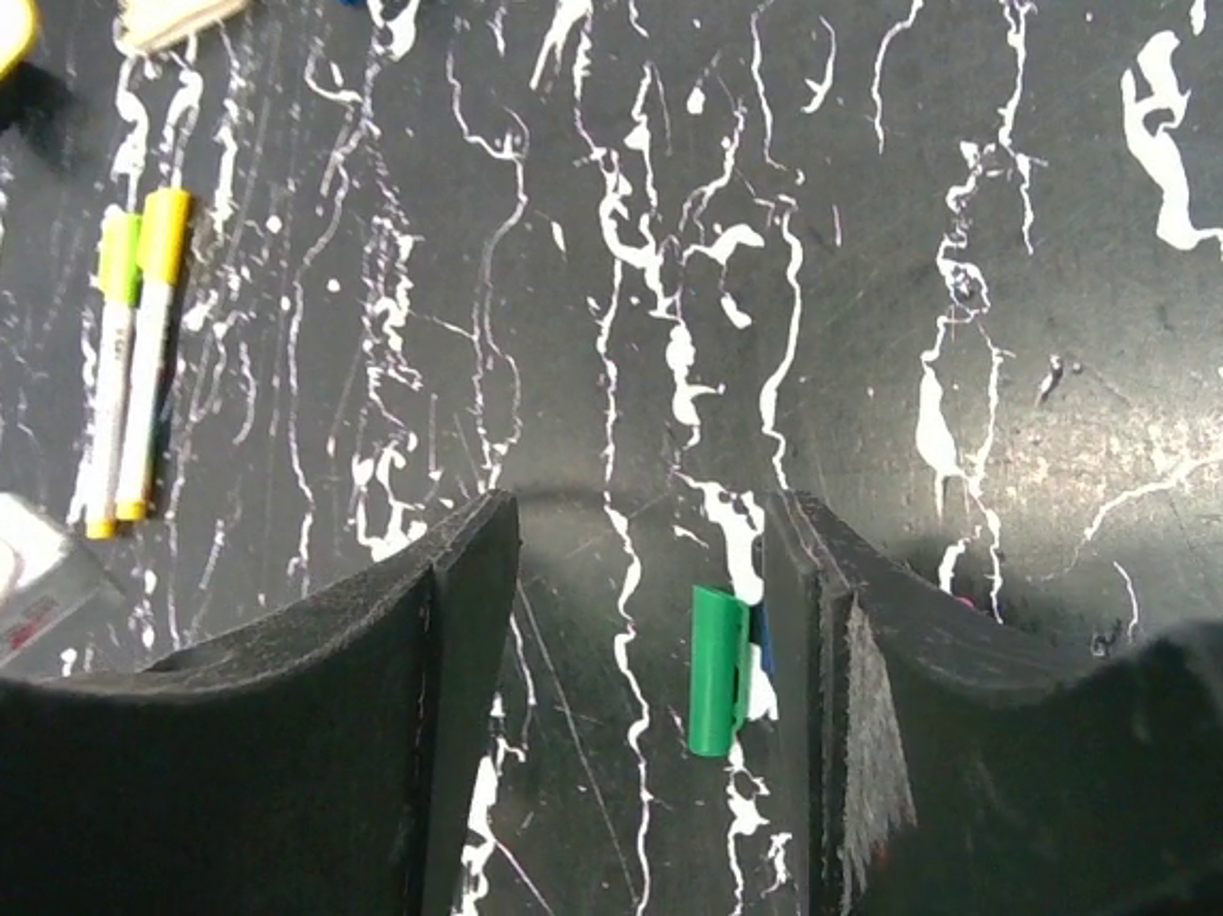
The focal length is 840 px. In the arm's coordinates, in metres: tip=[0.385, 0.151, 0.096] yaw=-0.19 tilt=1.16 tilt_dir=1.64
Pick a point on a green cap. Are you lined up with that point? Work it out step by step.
Green cap: pixel (120, 231)
Spot straight below the gripper: (797, 531)
Offset right in the picture ≈ -0.305 m
Offset up in the picture ≈ 0.139 m
Picture right, in the arm's axes = (cos(yaw), sin(yaw)) = (cos(-0.19), sin(-0.19)) = (0.982, -0.189)
Picture up, in the arm's axes = (-sin(yaw), cos(yaw)) = (0.189, 0.982)
Move = offset right * picture right + offset up * picture up = -0.305 * (0.982, -0.189) + 0.139 * (0.189, 0.982) = (-0.273, 0.194) m
Target = tip + move = (0.385, 0.151) + (-0.273, 0.194) = (0.112, 0.345) m
Length of the move = sqrt((-0.273)^2 + 0.194^2) = 0.335 m
Lined up (within 0.02 m)? 0.335 >= 0.02, so no
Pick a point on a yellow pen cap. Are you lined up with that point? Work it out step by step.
Yellow pen cap: pixel (167, 206)
Spot straight below the gripper: (797, 531)
Offset right in the picture ≈ -0.273 m
Offset up in the picture ≈ 0.145 m
Picture right, in the arm's axes = (cos(yaw), sin(yaw)) = (cos(-0.19), sin(-0.19)) = (0.982, -0.189)
Picture up, in the arm's axes = (-sin(yaw), cos(yaw)) = (0.189, 0.982)
Move = offset right * picture right + offset up * picture up = -0.273 * (0.982, -0.189) + 0.145 * (0.189, 0.982) = (-0.241, 0.194) m
Target = tip + move = (0.385, 0.151) + (-0.241, 0.194) = (0.144, 0.345) m
Length of the move = sqrt((-0.241)^2 + 0.194^2) = 0.309 m
Lined up (within 0.02 m)? 0.309 >= 0.02, so no
